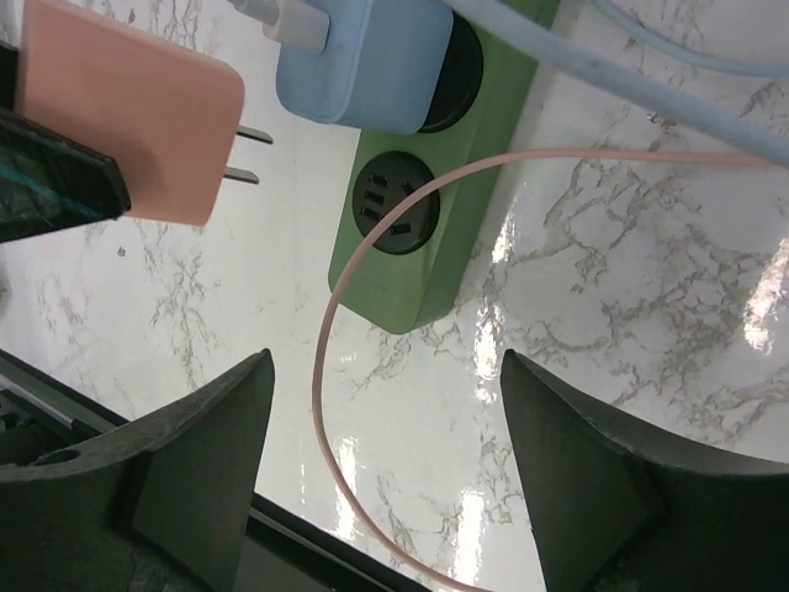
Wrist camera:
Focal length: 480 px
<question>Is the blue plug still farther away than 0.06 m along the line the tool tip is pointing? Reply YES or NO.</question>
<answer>NO</answer>
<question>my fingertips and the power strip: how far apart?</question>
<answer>approx. 0.040 m</answer>
